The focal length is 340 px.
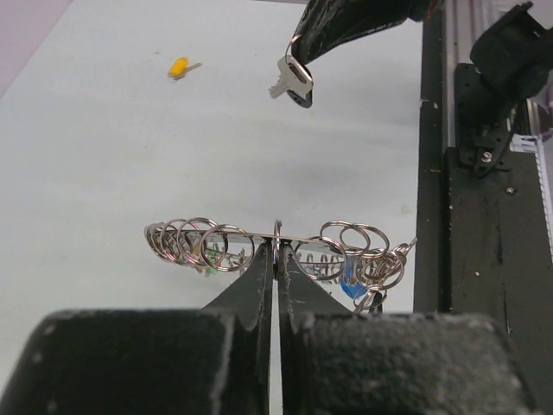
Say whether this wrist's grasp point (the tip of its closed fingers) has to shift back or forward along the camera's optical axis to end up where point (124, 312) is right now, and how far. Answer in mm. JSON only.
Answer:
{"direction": "back", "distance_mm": 114}

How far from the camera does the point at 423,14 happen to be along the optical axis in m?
0.227

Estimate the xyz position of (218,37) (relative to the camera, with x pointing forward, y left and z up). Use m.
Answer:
(0.627, 0.115, 0.322)

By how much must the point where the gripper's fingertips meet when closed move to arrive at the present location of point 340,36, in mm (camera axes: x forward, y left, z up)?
(58, -39, 125)

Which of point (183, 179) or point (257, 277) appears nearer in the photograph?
point (257, 277)

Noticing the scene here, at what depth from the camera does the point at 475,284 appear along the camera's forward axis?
1.303 feet

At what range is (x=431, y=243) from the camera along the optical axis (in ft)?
1.413

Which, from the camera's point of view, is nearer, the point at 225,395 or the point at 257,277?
the point at 225,395

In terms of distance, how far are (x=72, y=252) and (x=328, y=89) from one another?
0.453 m

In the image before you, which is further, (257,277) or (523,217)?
(523,217)

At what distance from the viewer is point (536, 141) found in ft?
1.565

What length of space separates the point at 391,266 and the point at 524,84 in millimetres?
377

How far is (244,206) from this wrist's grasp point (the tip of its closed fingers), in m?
0.321

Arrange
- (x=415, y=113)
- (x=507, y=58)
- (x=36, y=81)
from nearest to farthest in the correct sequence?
(x=507, y=58) → (x=415, y=113) → (x=36, y=81)

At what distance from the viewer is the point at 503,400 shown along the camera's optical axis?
0.030 metres

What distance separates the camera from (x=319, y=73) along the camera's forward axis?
1.862 feet

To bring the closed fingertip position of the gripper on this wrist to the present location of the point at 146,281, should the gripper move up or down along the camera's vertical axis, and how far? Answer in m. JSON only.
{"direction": "down", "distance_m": 0.073}

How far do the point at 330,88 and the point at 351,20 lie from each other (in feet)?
1.170

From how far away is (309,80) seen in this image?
20.2cm

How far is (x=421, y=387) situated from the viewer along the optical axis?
3.0cm

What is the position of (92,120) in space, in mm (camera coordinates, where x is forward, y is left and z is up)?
(556, 310, 149)

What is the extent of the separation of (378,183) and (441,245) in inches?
4.52

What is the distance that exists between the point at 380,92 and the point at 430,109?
0.269ft

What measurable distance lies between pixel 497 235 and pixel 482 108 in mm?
184

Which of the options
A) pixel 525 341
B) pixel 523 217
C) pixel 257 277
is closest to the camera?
pixel 257 277

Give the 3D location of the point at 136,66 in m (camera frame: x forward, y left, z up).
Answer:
(0.608, 0.259, 0.261)

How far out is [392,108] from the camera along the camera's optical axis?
0.527 meters
